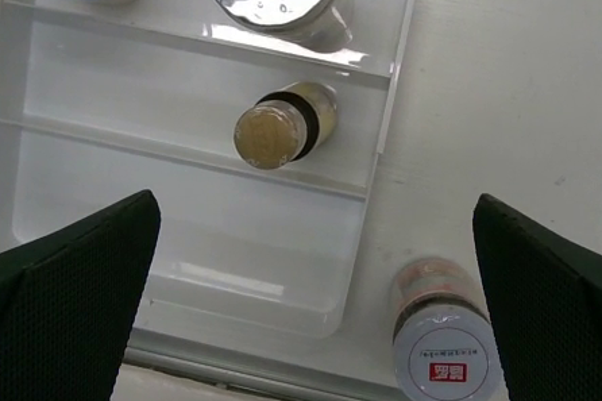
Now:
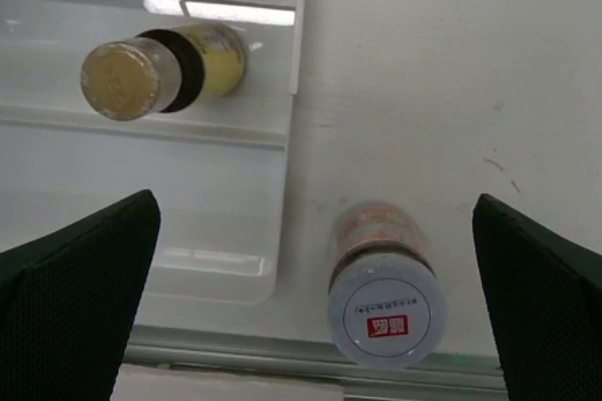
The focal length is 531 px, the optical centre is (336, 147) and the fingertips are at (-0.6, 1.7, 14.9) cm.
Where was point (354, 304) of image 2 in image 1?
[420, 348]
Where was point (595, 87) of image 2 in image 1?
out of view
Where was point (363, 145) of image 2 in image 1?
[432, 203]
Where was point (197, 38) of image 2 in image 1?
[313, 100]
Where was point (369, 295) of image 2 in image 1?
[433, 341]
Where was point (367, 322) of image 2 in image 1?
[430, 366]
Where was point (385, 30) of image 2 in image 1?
[463, 103]
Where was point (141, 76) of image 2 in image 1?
[284, 135]
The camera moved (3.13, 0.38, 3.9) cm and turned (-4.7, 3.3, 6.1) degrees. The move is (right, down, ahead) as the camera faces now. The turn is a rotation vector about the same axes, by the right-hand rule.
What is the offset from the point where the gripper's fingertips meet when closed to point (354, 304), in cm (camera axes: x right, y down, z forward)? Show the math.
Match in image 1: (420, 348)
Lens distortion: small
Corrected for the turn = (420, 348) rotated by (4.7, -3.3, -6.1) degrees = (405, 290)
Disparity in x = 405 - 354 = 51 px
Pixels from centre = 405 - 336 = 69 px
Depth = (focal length * move right - pixels from centre * move ahead) / disparity = (531 * 3.13 - 69 * 3.9) / 51 = (1662.03 - 269.1) / 51 = 1392.93 / 51 = 27.3 cm
Right of the camera = (x - centre x) * depth / focal length = (354 - 336) * 27.3 / 531 = 0.9 cm
Down from the camera = (y - centre y) * depth / focal length = (304 - 147) * 27.3 / 531 = 8.1 cm
Offset = (right, down, depth) - fingertips = (0.9, 8.1, 27.3) - (-0.6, 1.7, 14.9) = (1.5, 6.4, 12.4) cm
Between the fingers? no
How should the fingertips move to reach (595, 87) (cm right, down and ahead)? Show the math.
Match in image 1: out of view, so can't triangulate
Estimated depth: about 33.8 cm
Right of the camera: about 16.7 cm
Down from the camera: about -3.9 cm
Offset = (right, down, depth) - fingertips = (16.7, -3.9, 33.8) - (-0.6, 1.7, 14.9) = (17.3, -5.6, 18.9) cm
Between the fingers? no
